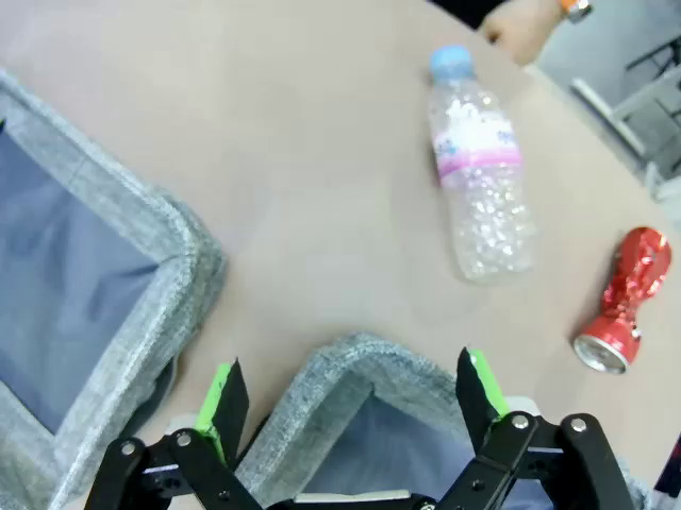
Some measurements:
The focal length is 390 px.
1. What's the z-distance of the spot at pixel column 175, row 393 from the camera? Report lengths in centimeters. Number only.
22.9
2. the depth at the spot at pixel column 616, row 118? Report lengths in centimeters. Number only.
134.8
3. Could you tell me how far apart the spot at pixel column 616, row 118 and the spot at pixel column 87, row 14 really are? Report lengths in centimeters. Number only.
190.6
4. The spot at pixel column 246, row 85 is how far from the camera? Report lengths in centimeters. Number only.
26.3
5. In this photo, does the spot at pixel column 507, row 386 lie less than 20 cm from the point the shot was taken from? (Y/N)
N
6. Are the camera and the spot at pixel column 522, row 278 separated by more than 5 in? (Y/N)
Y
